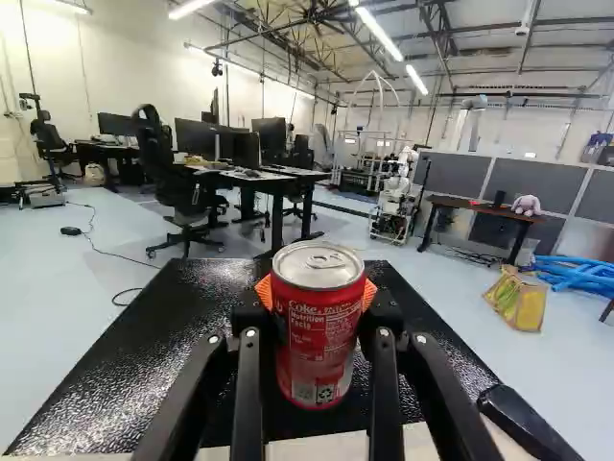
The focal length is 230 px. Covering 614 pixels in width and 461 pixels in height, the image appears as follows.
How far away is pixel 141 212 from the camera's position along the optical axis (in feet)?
10.196

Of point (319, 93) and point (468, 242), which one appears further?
point (319, 93)

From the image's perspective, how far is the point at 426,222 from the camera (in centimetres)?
323.8

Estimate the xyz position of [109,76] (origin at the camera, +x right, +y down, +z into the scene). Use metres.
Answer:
(-3.870, -3.078, 4.171)

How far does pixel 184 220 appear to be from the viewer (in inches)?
79.05

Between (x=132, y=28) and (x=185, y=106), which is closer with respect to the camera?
(x=132, y=28)

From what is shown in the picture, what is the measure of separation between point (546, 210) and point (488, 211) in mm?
853

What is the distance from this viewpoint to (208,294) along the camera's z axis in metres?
0.372

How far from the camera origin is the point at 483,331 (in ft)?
5.188

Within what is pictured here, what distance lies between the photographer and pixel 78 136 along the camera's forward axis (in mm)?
4340

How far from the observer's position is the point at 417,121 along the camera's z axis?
21.892 feet

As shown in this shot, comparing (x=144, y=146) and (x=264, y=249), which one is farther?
(x=264, y=249)

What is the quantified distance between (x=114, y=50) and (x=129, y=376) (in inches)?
250.73

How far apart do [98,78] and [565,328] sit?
7327mm

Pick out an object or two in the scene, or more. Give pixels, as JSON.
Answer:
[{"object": "upright red metal soda can", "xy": [318, 330]}]

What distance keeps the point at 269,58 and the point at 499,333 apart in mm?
7940

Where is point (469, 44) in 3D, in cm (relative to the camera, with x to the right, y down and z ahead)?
(397.4, -506.6, 578.7)

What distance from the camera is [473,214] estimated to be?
116.47 inches
